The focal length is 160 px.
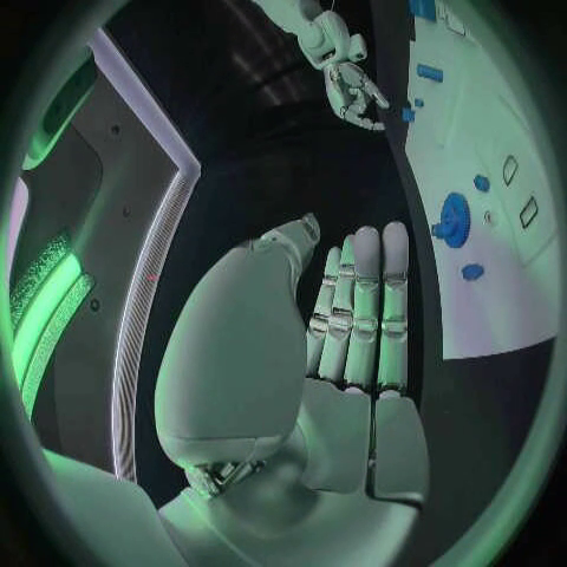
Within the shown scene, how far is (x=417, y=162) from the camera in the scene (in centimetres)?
22.9
